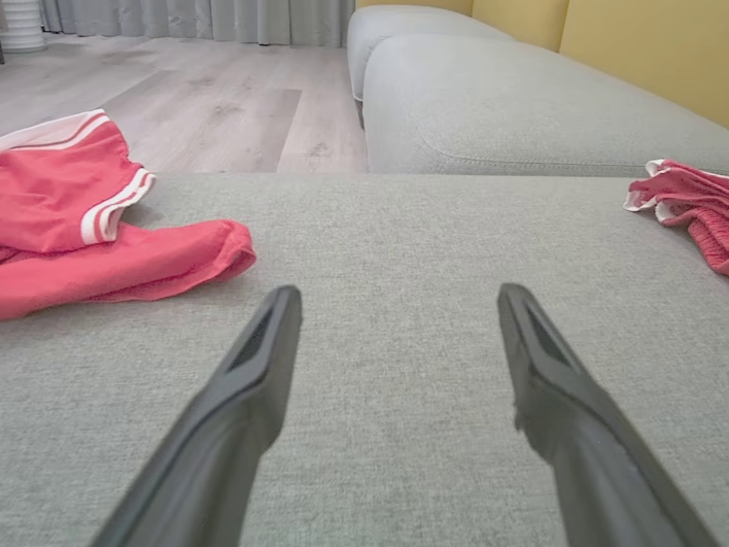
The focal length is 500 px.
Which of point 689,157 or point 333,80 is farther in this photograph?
point 333,80

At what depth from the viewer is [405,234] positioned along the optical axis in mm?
327

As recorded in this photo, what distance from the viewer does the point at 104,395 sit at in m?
0.210

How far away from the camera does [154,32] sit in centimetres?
346.4

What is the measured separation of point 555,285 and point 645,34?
3.726 feet

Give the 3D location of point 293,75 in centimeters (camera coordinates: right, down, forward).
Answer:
(-36.0, -101.9, 258.3)

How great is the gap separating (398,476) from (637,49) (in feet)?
4.208

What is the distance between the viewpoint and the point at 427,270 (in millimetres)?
288

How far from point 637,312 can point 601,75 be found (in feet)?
3.188

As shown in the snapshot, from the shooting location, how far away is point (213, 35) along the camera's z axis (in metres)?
3.489

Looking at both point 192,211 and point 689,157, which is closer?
point 192,211

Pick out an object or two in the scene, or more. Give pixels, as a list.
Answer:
- white waistband (656, 167)

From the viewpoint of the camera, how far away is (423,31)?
1567 mm

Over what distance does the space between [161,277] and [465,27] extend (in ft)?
5.833

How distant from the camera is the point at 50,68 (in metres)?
2.462

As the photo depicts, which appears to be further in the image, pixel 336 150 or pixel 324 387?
pixel 336 150

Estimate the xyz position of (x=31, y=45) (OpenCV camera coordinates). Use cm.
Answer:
(-182.5, -125.0, 277.7)

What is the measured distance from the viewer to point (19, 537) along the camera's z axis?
0.164 m
